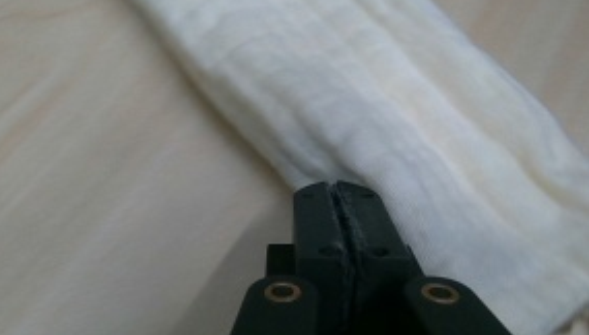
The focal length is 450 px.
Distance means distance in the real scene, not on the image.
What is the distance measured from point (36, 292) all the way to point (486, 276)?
4.05 inches

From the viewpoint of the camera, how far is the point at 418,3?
0.131 metres

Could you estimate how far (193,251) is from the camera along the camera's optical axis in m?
0.111

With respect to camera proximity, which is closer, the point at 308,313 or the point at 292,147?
the point at 308,313

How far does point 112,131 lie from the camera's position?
0.124 m

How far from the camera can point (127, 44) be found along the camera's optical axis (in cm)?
13.6

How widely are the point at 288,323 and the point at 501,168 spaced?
67 millimetres

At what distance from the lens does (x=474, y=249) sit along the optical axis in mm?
95

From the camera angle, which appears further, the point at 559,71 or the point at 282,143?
the point at 559,71

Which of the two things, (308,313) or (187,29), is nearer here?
(308,313)

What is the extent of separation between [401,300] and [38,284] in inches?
3.38

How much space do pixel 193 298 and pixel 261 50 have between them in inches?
2.54

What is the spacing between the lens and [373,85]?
114 mm

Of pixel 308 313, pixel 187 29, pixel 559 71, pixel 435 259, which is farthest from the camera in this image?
pixel 559 71

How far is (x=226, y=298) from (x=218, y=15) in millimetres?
74

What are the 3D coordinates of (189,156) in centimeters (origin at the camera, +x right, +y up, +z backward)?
(-2.9, 0.3, -12.2)

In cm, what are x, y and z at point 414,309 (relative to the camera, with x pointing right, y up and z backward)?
(1.8, -2.2, -6.7)

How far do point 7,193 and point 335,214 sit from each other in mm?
86

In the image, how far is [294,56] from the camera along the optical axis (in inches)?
4.63

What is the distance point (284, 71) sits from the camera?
0.114 metres

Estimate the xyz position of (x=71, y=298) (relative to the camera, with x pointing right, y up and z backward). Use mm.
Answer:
(-53, -31, -105)

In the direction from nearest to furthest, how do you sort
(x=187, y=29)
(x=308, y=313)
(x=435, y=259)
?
(x=308, y=313) < (x=435, y=259) < (x=187, y=29)

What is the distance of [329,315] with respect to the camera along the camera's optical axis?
77 millimetres
